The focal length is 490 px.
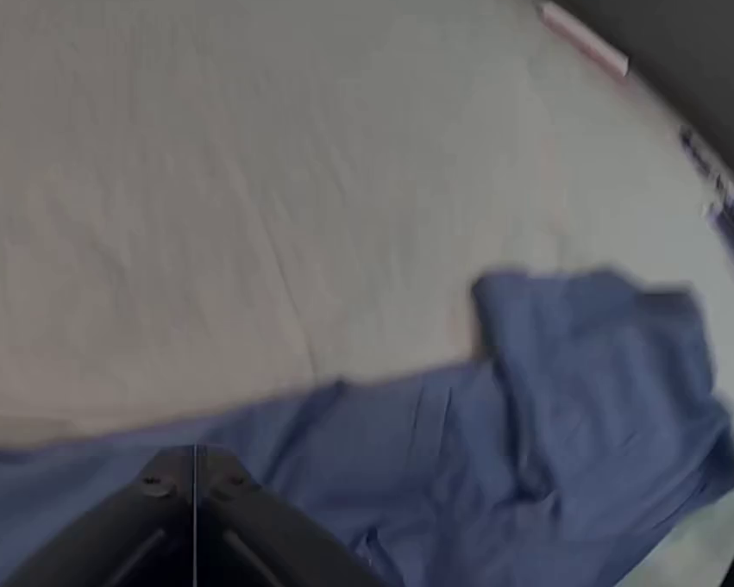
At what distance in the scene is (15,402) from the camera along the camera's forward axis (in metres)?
0.15

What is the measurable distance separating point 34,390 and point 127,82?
216 mm

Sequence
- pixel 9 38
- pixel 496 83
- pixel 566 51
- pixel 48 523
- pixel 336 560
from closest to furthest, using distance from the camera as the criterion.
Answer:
pixel 336 560
pixel 48 523
pixel 9 38
pixel 496 83
pixel 566 51

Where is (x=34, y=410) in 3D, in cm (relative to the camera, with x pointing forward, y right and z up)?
(15.0, -12.0, -4.8)

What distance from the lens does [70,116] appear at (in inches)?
9.20

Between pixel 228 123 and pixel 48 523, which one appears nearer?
pixel 48 523

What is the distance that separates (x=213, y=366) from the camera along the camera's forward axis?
198 millimetres

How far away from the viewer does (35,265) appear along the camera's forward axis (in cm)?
18.0

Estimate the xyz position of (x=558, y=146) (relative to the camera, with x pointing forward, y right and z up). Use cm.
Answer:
(47.9, 20.5, 14.1)

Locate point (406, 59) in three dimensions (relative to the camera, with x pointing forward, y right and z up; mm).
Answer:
(446, 50, 223)

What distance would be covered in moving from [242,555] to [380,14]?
0.55 meters

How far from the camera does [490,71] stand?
1.695 feet

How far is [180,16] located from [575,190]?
38.4cm

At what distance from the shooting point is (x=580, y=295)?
13.48 inches

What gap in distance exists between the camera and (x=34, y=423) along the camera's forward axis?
148 mm

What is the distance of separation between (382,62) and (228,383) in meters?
0.34

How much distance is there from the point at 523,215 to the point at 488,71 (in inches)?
9.39

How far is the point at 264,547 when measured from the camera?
0.07m

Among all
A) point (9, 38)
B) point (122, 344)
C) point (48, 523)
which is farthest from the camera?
point (9, 38)

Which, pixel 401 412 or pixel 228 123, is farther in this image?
pixel 228 123

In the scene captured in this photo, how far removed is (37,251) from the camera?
0.18m

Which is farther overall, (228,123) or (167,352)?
(228,123)

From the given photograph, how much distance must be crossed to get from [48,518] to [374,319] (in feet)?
0.57
